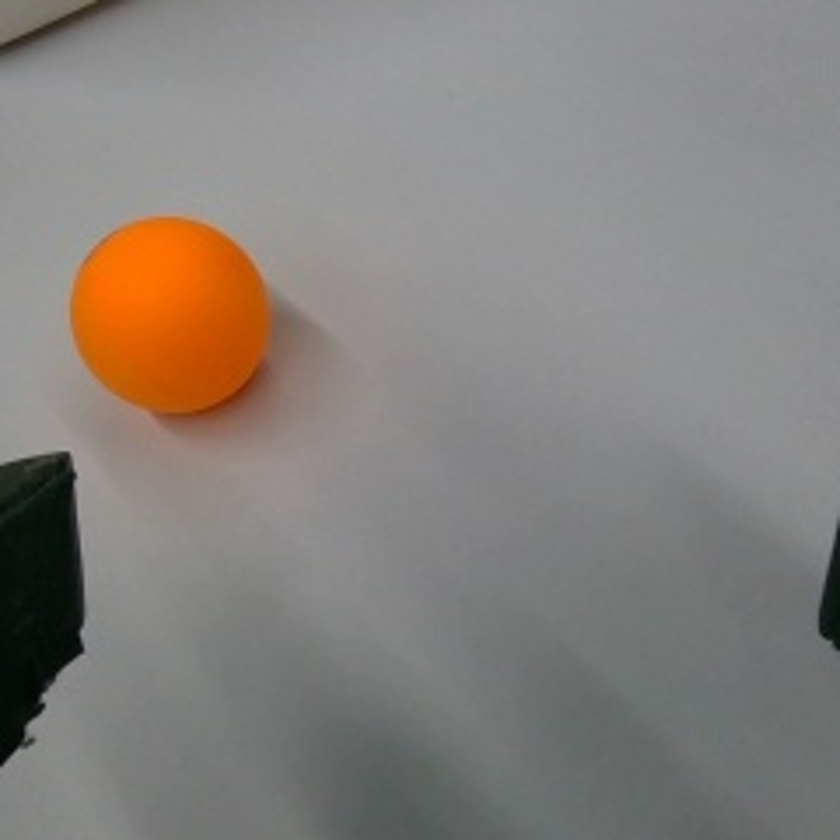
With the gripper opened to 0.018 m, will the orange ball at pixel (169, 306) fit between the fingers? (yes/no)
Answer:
No
